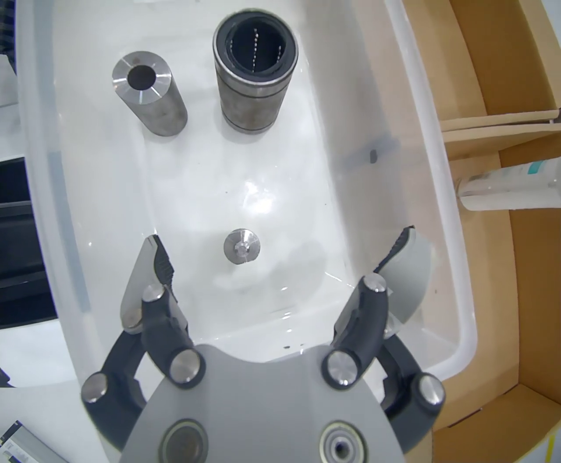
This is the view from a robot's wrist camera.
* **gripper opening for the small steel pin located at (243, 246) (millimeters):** 25
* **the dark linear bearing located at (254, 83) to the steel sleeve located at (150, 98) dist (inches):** 3
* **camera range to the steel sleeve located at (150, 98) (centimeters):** 13
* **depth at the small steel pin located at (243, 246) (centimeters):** 14
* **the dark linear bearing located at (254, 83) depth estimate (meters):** 0.12
